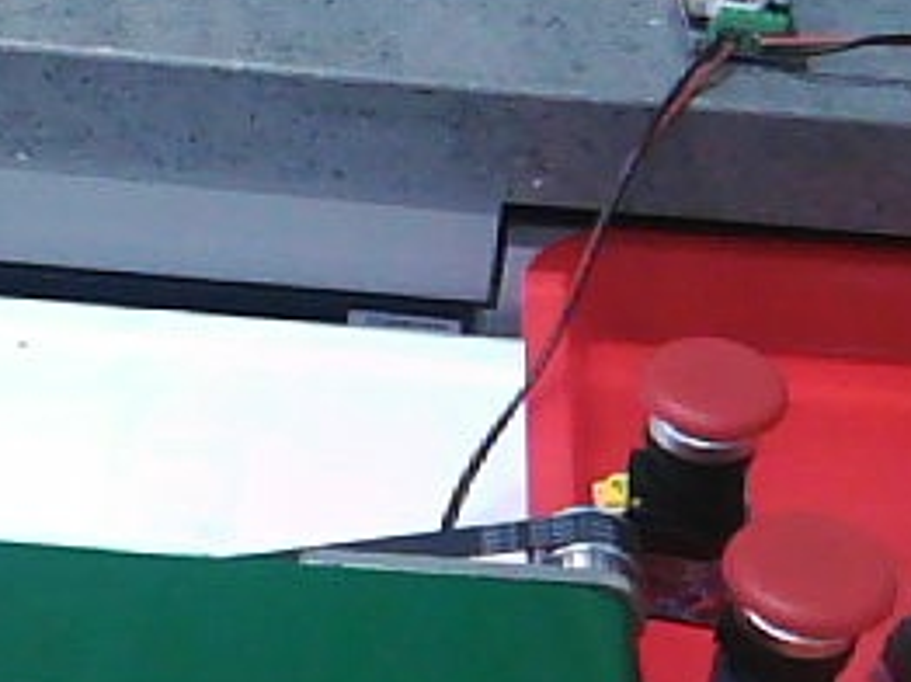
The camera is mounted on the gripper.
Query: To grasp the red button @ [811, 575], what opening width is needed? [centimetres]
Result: around 3.7 cm
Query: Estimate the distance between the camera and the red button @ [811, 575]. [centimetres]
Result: around 38.2 cm
